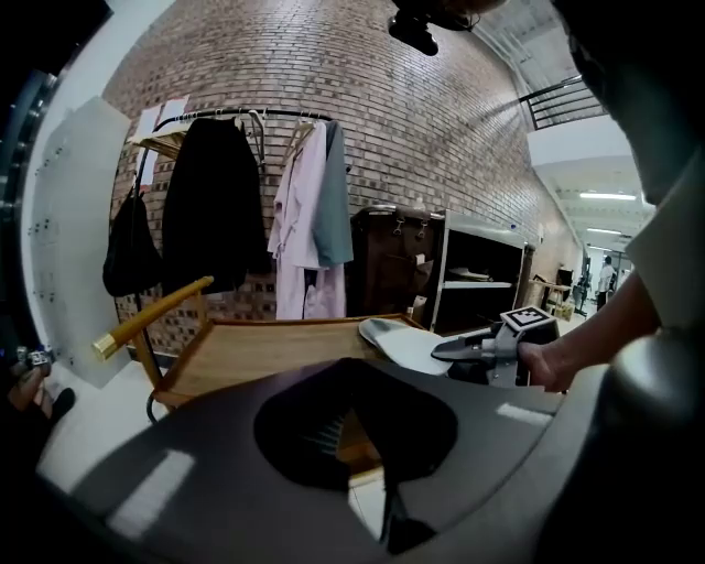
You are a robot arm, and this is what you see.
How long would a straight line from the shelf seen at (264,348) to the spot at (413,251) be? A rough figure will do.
approximately 59 centimetres
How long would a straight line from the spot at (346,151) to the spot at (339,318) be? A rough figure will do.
approximately 95 centimetres
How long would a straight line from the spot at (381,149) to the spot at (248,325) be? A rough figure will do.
approximately 118 centimetres
